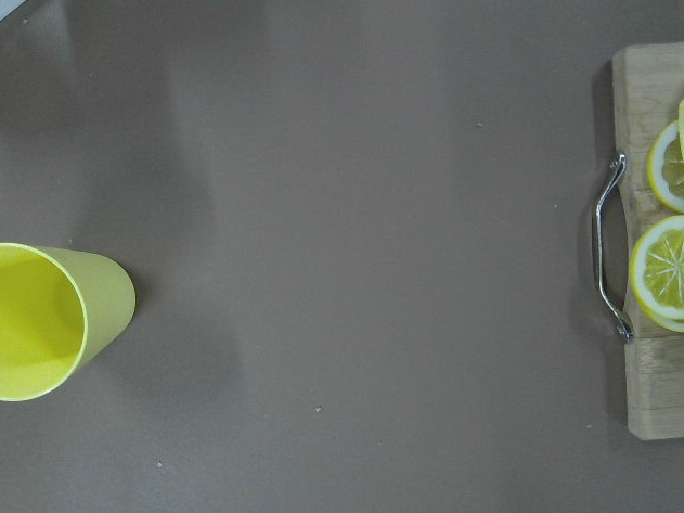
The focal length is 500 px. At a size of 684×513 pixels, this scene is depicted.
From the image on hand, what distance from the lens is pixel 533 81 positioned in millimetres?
311

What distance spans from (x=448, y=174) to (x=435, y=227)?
3.4 centimetres

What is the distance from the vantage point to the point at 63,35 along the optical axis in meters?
0.309

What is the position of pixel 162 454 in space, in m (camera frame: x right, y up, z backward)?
(-0.116, -0.128, -0.325)

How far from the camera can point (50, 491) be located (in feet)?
1.070

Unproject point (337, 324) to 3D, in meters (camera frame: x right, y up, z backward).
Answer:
(-0.003, -0.043, -0.320)

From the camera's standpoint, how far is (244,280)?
318 millimetres

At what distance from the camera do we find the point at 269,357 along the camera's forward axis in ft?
1.054

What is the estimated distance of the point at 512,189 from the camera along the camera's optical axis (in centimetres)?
31.5

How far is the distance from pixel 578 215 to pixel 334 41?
18.6 cm

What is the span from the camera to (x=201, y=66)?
0.311 metres

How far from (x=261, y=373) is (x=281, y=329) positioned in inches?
1.23

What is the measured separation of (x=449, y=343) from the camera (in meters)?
0.321

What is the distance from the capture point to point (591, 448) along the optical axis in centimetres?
32.5

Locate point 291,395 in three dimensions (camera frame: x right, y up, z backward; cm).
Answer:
(-3.3, -8.9, -32.3)

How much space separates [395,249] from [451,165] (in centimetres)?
6.3

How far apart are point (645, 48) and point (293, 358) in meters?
0.282

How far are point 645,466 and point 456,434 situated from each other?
0.126 metres
